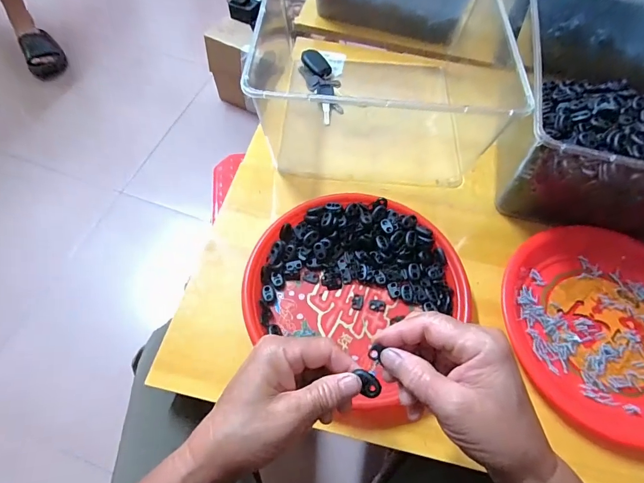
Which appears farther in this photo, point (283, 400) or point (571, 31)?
point (571, 31)

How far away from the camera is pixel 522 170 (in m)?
0.418

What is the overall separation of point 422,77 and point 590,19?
0.793ft

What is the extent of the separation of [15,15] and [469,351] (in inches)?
71.72

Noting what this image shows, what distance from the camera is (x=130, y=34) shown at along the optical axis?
1.873 m

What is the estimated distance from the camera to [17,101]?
1.395 metres

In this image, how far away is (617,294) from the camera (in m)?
0.436

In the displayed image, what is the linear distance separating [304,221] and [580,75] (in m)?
0.523

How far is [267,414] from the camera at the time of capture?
0.734 ft

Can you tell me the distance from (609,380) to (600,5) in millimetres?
511

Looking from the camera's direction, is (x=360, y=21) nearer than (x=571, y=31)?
No

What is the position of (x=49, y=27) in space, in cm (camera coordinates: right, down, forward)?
(-114.8, -90.0, 157.9)

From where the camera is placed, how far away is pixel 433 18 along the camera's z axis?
0.617 metres

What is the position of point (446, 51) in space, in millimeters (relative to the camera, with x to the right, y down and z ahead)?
(204, -312, 619)

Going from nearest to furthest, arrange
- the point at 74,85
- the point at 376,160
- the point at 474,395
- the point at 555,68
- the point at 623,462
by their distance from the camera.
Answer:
1. the point at 474,395
2. the point at 623,462
3. the point at 376,160
4. the point at 555,68
5. the point at 74,85

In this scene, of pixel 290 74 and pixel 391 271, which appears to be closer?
pixel 391 271

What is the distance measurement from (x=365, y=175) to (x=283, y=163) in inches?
4.48

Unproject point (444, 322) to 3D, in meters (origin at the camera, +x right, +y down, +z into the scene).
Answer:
(0.080, 0.053, 0.243)

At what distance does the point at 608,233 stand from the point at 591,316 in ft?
0.340

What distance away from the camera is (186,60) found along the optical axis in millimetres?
2098

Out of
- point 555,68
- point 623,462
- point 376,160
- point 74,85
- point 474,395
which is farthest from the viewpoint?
point 74,85

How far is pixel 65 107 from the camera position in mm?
1539

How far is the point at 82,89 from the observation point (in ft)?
5.380
